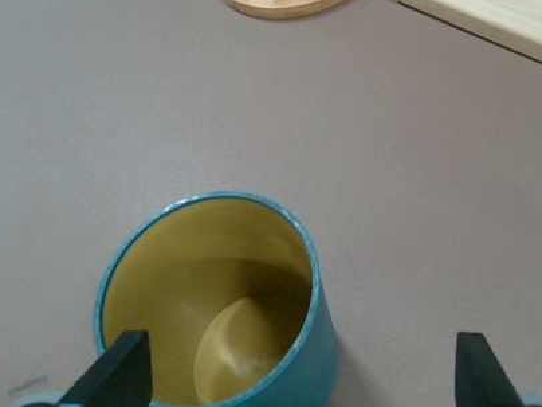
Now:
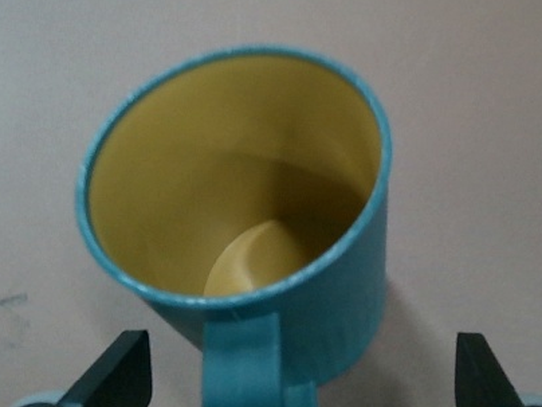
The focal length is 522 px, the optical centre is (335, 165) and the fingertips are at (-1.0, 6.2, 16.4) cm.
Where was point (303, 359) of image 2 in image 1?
out of view
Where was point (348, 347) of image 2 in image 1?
out of view
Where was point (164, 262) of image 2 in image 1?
[161, 357]
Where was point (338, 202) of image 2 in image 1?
[293, 280]
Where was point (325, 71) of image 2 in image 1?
[270, 209]
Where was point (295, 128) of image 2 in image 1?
[254, 240]
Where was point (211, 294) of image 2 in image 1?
[199, 388]
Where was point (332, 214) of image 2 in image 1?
[290, 287]
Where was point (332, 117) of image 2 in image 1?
[280, 235]
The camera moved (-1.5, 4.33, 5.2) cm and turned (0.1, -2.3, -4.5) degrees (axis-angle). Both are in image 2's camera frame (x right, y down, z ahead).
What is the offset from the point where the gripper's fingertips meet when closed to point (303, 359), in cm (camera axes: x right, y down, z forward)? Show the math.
Same point in image 1: out of view, so can't triangulate
Depth ~ 15.4 cm
Right of the camera = (x - centre x) * depth / focal length = (303 - 335) * 15.4 / 522 = -0.9 cm
Down from the camera = (y - centre y) * depth / focal length = (359 - 165) * 15.4 / 522 = 5.7 cm
Offset = (right, down, depth) - fingertips = (-0.9, 5.7, 15.4) - (-1.0, 6.2, 16.4) = (0.1, -0.5, -1.0) cm
Between the fingers? yes
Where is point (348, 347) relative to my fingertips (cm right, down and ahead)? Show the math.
Same point in image 1: out of view, so can't triangulate
Depth ~ 16.9 cm
Right of the camera = (x - centre x) * depth / focal length = (348 - 335) * 16.9 / 522 = 0.4 cm
Down from the camera = (y - centre y) * depth / focal length = (347 - 165) * 16.9 / 522 = 5.9 cm
Offset = (right, down, depth) - fingertips = (0.4, 5.9, 16.9) - (-1.0, 6.2, 16.4) = (1.4, -0.3, 0.5) cm
Between the fingers? maybe
